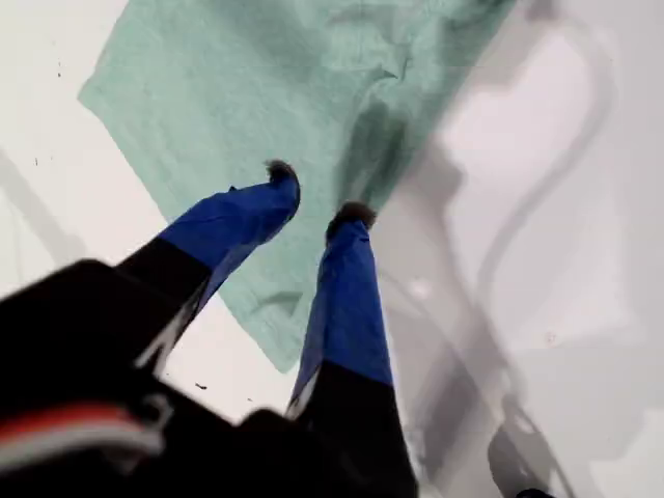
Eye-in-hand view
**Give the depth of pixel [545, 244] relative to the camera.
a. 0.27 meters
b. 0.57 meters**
a

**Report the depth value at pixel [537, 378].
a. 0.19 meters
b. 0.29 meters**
b

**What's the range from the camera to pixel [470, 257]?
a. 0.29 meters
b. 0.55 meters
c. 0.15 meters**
a

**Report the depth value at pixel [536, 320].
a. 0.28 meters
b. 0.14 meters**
a

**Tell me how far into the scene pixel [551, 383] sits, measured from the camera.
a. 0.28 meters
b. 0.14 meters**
a

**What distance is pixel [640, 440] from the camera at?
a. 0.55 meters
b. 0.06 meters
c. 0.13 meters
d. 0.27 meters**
d

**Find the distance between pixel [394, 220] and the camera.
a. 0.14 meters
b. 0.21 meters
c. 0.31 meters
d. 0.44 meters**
c

